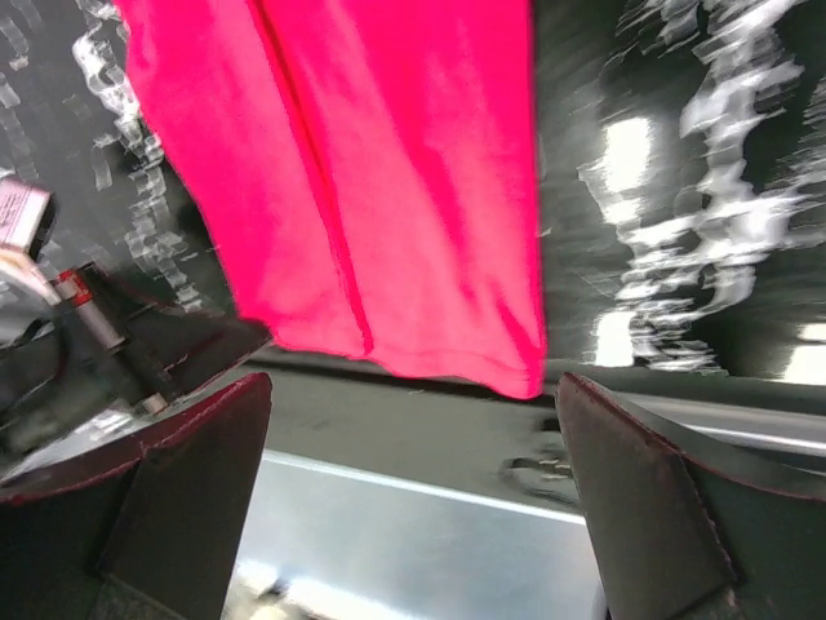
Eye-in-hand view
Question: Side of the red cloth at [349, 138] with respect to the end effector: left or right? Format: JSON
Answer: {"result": "left"}

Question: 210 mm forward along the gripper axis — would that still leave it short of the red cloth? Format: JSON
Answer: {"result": false}

